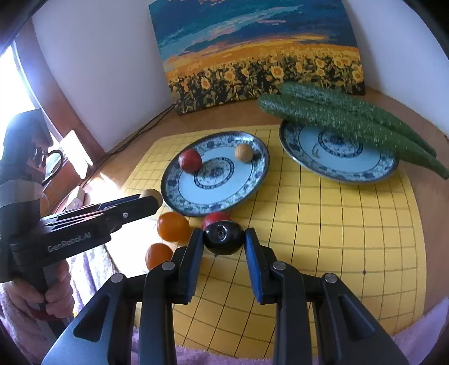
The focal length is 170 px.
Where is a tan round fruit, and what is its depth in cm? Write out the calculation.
Location: (244, 152)
Opposite edges: (234, 153), (253, 153)
Span in the image = 253 − 234 = 19 px
Actual span ≈ 2.3 cm
Distance from the camera = focal length × actual span / span in the image = 170 × 2.3 / 19 = 20.6 cm
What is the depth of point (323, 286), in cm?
6.1
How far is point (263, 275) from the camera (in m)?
0.07
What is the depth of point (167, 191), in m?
0.22
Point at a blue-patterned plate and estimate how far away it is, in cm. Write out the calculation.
Location: (225, 180)
Opposite edges: (168, 205), (261, 141)
Span in the image = √((261 − 168)² + (205 − 141)²) = 113 px
Actual span ≈ 14.5 cm
Distance from the camera = focal length × actual span / span in the image = 170 × 14.5 / 113 = 21.8 cm
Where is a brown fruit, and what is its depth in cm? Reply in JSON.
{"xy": [158, 254], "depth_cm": 14.4}
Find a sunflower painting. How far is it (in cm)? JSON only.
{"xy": [223, 51], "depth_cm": 30.6}
